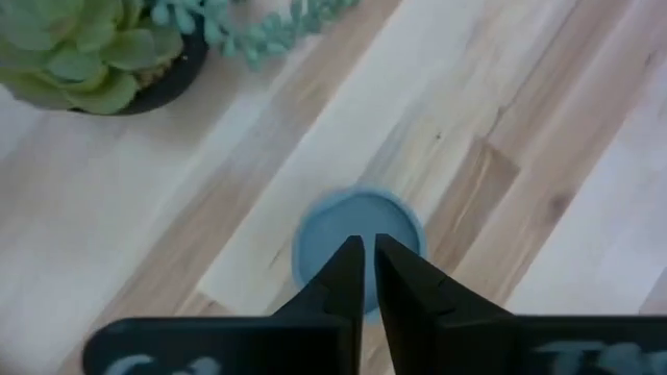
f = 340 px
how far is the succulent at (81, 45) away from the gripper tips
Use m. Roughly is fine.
0.13m in a straight line.

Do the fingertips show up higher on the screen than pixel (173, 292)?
Yes.

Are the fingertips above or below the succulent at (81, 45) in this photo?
The fingertips appear below the succulent at (81, 45) in the photo.

